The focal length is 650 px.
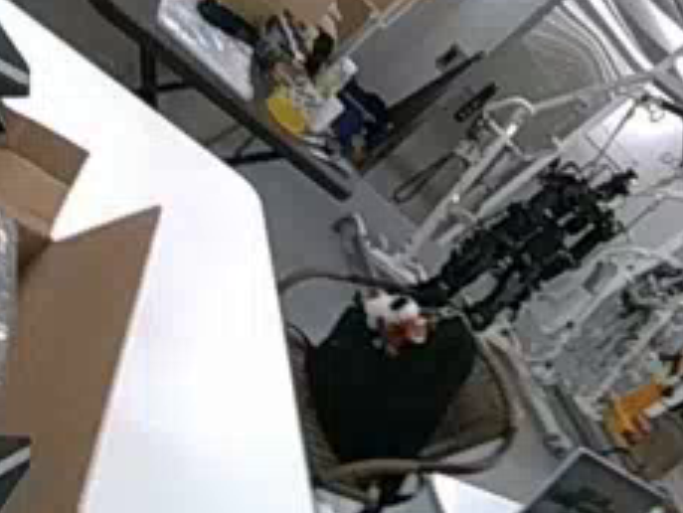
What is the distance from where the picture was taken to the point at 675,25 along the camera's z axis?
5.725m

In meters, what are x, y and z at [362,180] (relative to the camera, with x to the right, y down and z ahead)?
(0.147, -0.569, 4.874)

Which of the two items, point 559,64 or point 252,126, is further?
point 559,64

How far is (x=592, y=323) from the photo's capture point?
15.863ft

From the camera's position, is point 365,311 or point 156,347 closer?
point 156,347

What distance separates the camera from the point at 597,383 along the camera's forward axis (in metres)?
5.132

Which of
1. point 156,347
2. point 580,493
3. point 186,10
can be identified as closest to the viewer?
point 156,347

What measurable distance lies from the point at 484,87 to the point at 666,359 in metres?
2.355

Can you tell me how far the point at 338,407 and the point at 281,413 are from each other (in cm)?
80.9

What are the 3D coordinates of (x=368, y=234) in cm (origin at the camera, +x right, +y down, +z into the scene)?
(15.6, -13.6, 396.9)

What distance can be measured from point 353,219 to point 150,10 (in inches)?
97.74

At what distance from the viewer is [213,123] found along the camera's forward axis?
110.70 inches

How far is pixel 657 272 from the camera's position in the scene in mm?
3912

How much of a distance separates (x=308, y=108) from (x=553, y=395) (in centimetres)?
415.5

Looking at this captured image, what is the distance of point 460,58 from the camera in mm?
5652

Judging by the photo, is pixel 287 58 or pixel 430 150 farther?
pixel 430 150

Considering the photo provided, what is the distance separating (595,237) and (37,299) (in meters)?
3.157

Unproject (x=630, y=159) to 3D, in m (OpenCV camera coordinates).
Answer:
(2.584, -0.870, 5.913)

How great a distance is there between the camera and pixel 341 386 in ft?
4.705

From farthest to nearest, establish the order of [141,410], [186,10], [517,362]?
[517,362], [186,10], [141,410]

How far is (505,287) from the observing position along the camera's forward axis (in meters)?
3.298

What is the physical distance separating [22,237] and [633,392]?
6584mm

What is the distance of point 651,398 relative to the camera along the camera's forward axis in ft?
19.892
